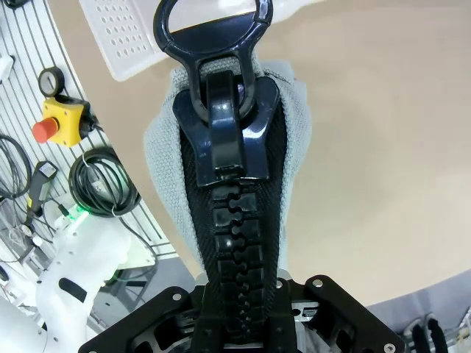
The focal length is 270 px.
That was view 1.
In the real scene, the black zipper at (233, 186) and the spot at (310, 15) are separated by 22 centimeters, point to point.
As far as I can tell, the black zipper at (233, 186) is 7 centimeters from the camera.
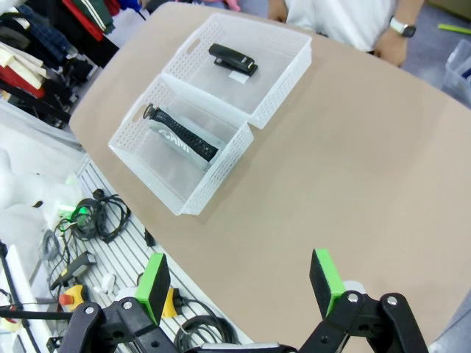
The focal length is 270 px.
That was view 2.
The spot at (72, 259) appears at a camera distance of 82 centimeters.
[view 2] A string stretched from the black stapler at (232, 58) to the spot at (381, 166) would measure 39 centimeters.
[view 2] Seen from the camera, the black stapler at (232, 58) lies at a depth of 56 centimeters.
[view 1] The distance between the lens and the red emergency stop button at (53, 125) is 37 centimeters.
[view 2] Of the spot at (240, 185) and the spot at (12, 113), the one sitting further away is the spot at (12, 113).
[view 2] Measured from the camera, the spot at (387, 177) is 41 centimeters away.
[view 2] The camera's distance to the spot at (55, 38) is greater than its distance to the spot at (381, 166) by 89 centimeters.
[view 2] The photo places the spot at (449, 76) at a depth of 109 centimeters.
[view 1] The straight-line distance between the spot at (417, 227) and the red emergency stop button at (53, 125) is 60 centimeters.
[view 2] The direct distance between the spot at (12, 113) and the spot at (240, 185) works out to 203 centimeters.
